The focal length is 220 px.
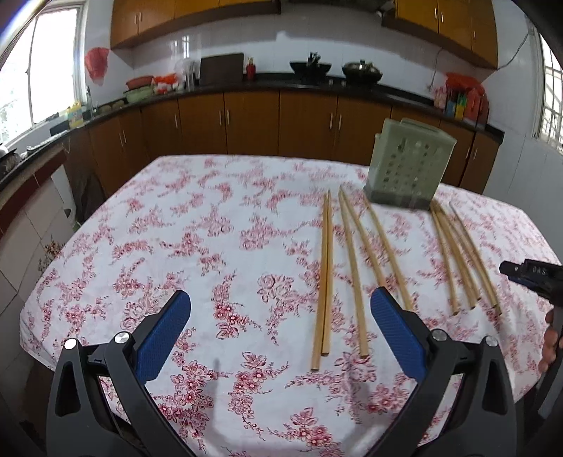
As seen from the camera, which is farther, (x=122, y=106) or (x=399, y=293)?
(x=122, y=106)

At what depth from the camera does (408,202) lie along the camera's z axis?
0.330 meters

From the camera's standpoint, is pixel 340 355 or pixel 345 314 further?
pixel 345 314

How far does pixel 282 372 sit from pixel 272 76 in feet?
6.599

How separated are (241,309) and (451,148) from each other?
14.74 inches

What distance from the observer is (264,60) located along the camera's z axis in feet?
4.837

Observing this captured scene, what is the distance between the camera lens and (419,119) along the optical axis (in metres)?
1.149

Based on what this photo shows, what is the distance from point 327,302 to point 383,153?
9.04 inches

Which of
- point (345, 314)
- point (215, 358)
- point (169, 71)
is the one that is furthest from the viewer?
point (169, 71)

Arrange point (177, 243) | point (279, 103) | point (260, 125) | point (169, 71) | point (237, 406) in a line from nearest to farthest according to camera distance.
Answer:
point (237, 406)
point (177, 243)
point (279, 103)
point (260, 125)
point (169, 71)

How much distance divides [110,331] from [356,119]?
60.32 inches

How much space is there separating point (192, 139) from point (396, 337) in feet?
5.639

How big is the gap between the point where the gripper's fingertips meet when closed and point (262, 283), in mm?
89

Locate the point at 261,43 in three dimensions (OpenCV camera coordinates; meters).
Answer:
(-0.169, -1.612, 1.366)

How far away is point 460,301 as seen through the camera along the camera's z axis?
7.31 inches

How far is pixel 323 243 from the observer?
26.0 centimetres

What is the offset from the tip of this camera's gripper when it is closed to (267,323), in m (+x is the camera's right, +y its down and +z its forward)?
(-0.012, 0.050, 0.051)

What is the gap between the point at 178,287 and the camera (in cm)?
20.5

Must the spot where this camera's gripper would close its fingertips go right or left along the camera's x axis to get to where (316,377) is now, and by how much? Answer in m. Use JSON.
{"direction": "right", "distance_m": 0.029}

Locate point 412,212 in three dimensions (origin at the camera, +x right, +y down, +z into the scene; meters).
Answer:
(0.227, -0.027, 0.325)

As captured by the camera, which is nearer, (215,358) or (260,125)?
(215,358)

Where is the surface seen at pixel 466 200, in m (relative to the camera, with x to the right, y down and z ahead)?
(0.455, -0.068, 0.385)

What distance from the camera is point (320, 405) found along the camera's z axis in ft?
0.405

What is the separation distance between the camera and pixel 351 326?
178 millimetres

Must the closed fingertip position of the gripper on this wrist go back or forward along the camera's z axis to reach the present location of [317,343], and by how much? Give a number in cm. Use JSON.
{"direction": "forward", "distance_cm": 3.3}

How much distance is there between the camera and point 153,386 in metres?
0.121

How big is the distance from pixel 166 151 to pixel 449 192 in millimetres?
1844
